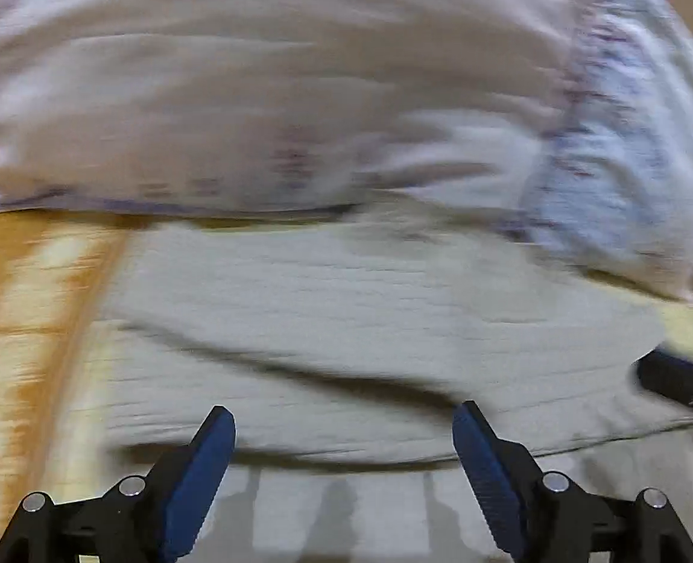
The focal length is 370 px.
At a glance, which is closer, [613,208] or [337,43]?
[337,43]

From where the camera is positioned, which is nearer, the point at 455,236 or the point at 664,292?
the point at 455,236

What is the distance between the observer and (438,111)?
9.43 inches

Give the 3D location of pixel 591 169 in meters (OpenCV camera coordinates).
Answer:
(0.226, -0.109, 0.281)

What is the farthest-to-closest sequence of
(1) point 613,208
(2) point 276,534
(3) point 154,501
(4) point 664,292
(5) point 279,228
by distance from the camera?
(4) point 664,292, (1) point 613,208, (5) point 279,228, (2) point 276,534, (3) point 154,501

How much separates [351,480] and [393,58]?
0.232 metres

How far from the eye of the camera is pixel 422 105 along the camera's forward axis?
0.235m

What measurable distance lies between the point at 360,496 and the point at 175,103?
0.223 meters

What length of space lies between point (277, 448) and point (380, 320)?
0.309 feet

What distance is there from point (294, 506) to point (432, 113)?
0.818 ft

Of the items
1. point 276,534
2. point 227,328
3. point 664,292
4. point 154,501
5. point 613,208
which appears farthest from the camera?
point 664,292

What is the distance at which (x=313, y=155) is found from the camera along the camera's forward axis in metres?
0.238

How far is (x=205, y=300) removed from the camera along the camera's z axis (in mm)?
188

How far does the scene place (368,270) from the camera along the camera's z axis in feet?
0.763

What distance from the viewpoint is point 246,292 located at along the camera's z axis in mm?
199

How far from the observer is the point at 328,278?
22.1cm

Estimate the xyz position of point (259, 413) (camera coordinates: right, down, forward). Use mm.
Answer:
(-38, 56, 151)

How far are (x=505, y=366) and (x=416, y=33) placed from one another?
211 millimetres

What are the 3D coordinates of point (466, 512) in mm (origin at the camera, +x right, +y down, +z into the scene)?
(54, 102, 137)

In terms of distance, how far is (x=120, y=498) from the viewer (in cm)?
5.9

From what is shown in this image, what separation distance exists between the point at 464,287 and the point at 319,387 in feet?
0.426

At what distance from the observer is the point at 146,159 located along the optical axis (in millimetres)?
205

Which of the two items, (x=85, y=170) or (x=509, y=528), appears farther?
(x=85, y=170)
